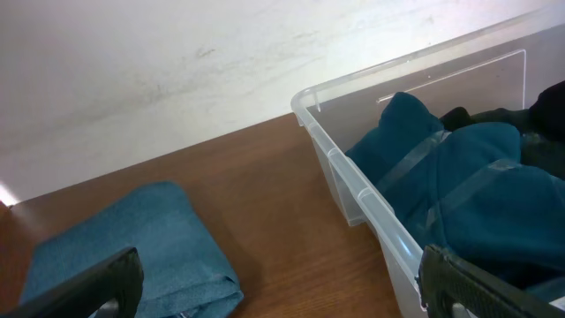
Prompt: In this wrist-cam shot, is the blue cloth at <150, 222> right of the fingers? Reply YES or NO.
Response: NO

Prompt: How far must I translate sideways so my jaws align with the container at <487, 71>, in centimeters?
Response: 24.0 cm right

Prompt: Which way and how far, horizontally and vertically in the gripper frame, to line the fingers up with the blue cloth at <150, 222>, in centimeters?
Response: 15.4 cm left, then 13.9 cm down

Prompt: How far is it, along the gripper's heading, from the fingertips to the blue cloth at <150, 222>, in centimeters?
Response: 19.4 cm

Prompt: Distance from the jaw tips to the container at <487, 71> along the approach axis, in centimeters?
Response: 27.5 cm

